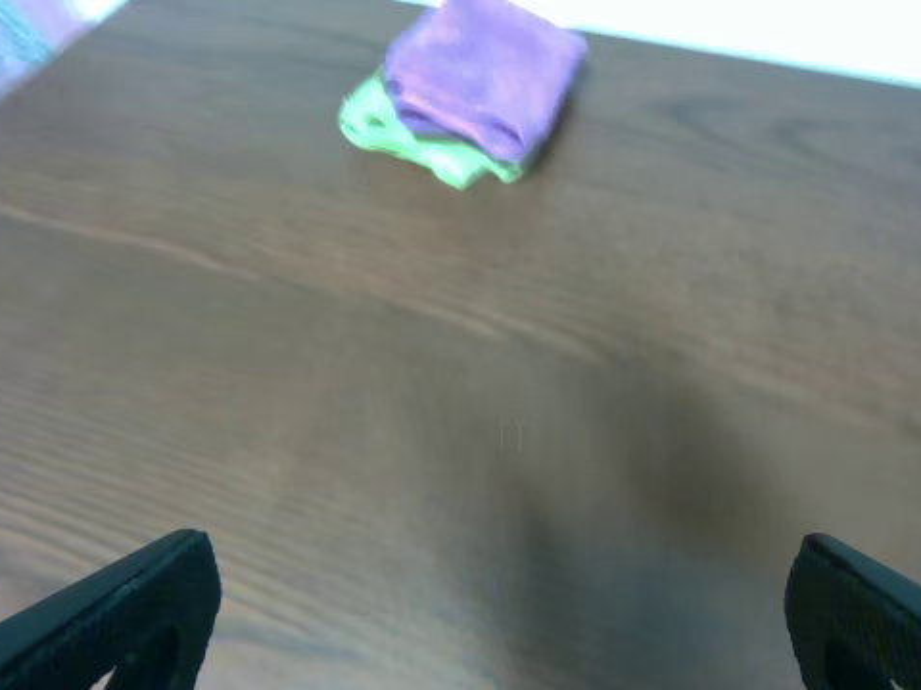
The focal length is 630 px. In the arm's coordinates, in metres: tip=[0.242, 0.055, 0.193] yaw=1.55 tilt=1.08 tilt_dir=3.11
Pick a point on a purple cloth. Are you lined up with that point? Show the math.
Purple cloth: pixel (482, 64)
Where the gripper would land if it went straight down: below the image
Offset right in the image ~ -0.007 m
Offset up in the image ~ 0.378 m
Image right, in the arm's axes = (cos(yaw), sin(yaw)) = (cos(1.55), sin(1.55)) = (0.021, 1.000)
Image up, in the arm's axes = (-sin(yaw), cos(yaw)) = (-1.000, 0.021)
Move = offset right * image right + offset up * image up = -0.007 * (0.021, 1.000) + 0.378 * (-1.000, 0.021) = (-0.378, 0.001) m
Target = tip + move = (0.242, 0.055) + (-0.378, 0.001) = (-0.136, 0.056) m
Length of the move = sqrt((-0.378)**2 + 0.001**2) = 0.378 m
Lined up (within 0.02 m)? 0.378 >= 0.02, so no
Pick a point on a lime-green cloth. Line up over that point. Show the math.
Lime-green cloth: pixel (371, 125)
Where the gripper would land if it went straight down: below the image
Offset right in the image ~ -0.085 m
Offset up in the image ~ 0.357 m
Image right, in the arm's axes = (cos(yaw), sin(yaw)) = (cos(1.55), sin(1.55)) = (0.021, 1.000)
Image up, in the arm's axes = (-sin(yaw), cos(yaw)) = (-1.000, 0.021)
Move = offset right * image right + offset up * image up = -0.085 * (0.021, 1.000) + 0.357 * (-1.000, 0.021) = (-0.359, -0.078) m
Target = tip + move = (0.242, 0.055) + (-0.359, -0.078) = (-0.117, -0.023) m
Length of the move = sqrt((-0.359)**2 + (-0.078)**2) = 0.367 m
Lined up already (within 0.02 m)? 0.367 >= 0.02, so no
